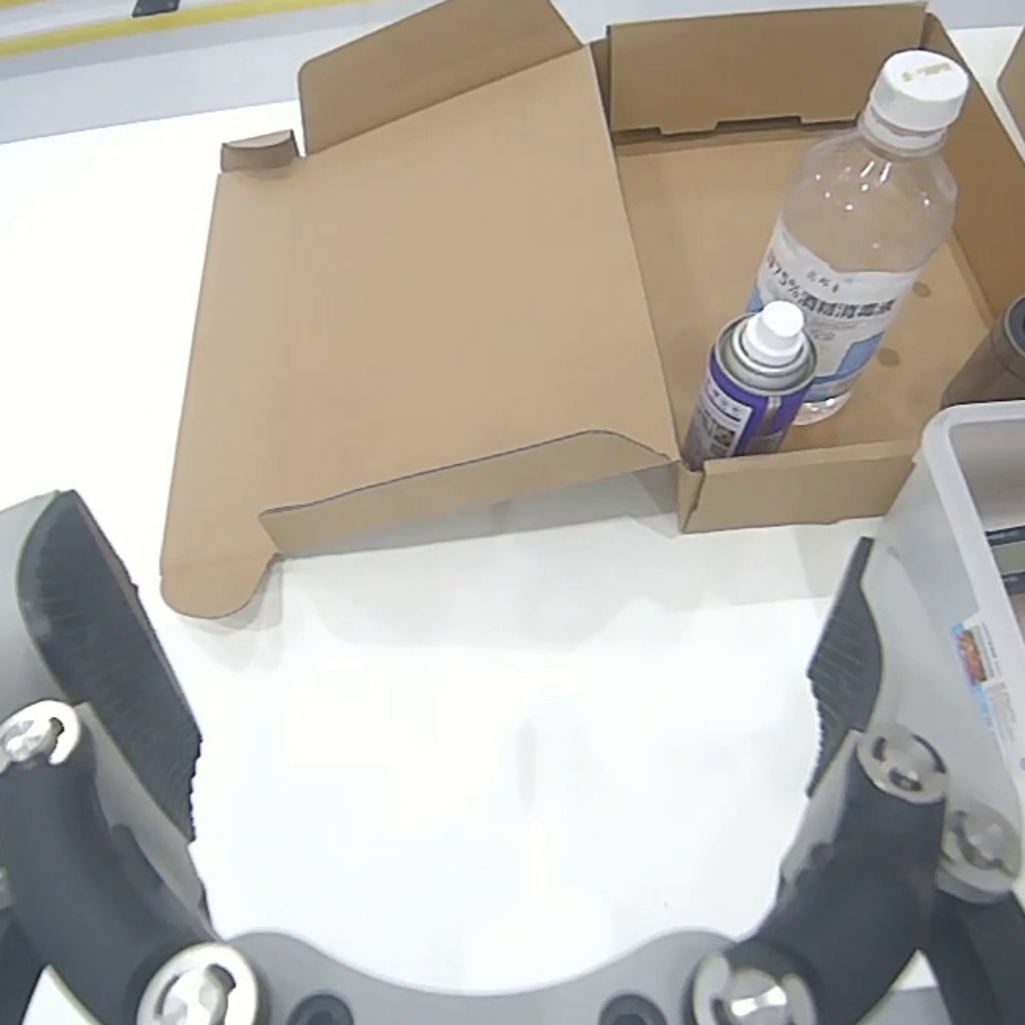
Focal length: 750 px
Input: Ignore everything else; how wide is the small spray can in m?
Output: 0.040
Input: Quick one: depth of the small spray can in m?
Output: 0.304
